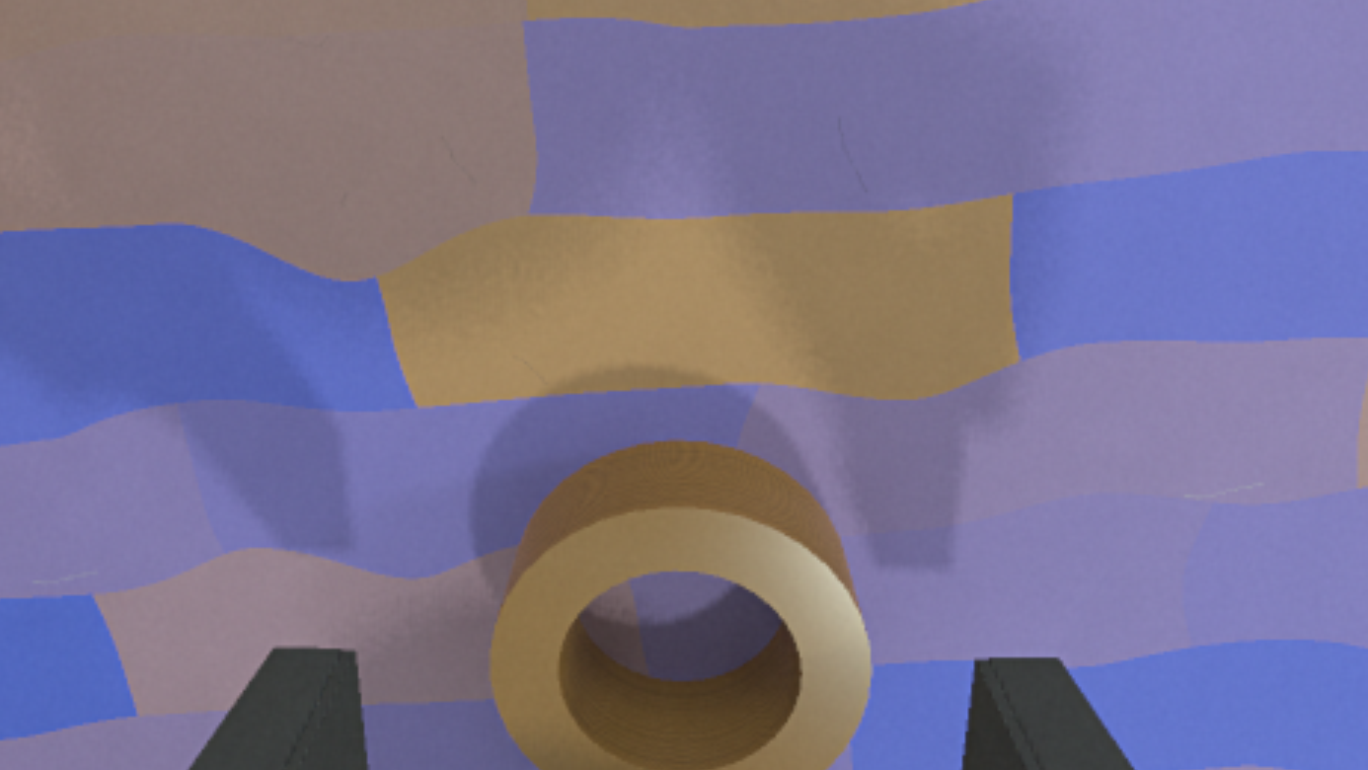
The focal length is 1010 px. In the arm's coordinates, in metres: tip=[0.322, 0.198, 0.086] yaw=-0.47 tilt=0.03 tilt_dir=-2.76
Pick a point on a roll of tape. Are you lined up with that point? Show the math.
Roll of tape: at (682, 724)
Going straight down, the gripper lands at: (667, 593)
Error right in the picture ≈ 0.002 m
Error up in the picture ≈ -0.016 m
Picture right, in the arm's axes = (cos(yaw), sin(yaw)) = (cos(-0.47), sin(-0.47)) = (0.892, -0.453)
Picture up, in the arm's axes = (-sin(yaw), cos(yaw)) = (0.453, 0.892)
Move = error right × picture right + error up × picture up = 0.002 × (0.892, -0.453) + (-0.016) × (0.453, 0.892) = (-0.005, -0.015) m
New position = tip + move = (0.322, 0.198) + (-0.005, -0.015) = (0.317, 0.183) m
Distance to move = √((-0.005)² + (-0.015)²) = 0.016 m
Lined up (within 0.02 m)? 0.016 < 0.02, so yes
